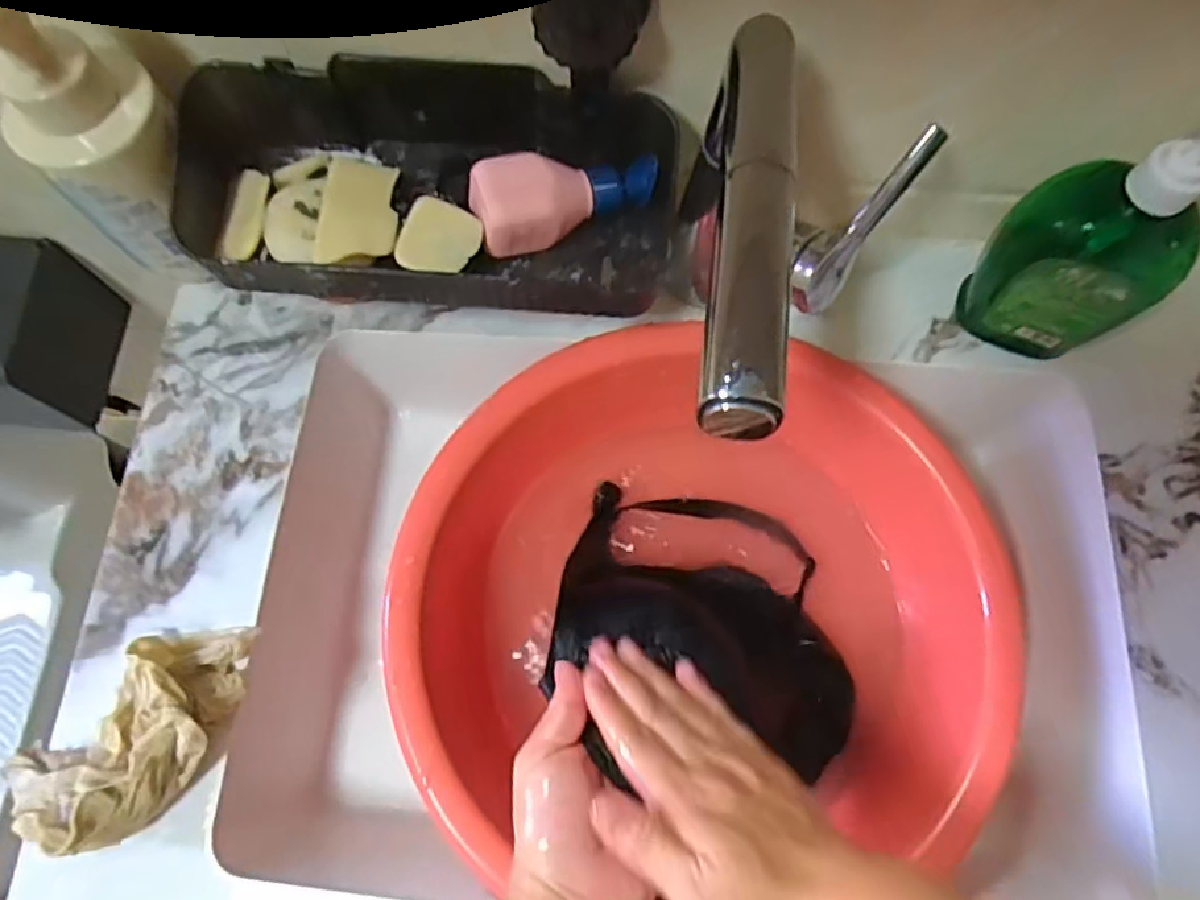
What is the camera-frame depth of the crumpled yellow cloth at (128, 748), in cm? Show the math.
Opposite edges: (30, 844), (252, 628)
Physical size across the view ≈ 15.9 cm
Size in the image = √((252 − 30)² + (844 − 628)²) = 310 px
Focal length ≈ 740 px
Depth = focal length × physical size ÷ size in the image = 740 × 15.9 ÷ 310 = 38.0 cm
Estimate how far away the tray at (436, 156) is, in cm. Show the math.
Opposite edges: (174, 166), (675, 196)
Physical size across the view ≈ 27.8 cm
Size in the image = √((675 − 174)² + (196 − 166)²) = 502 px
Depth = focal length × physical size ÷ size in the image = 740 × 27.8 ÷ 502 = 41.0 cm
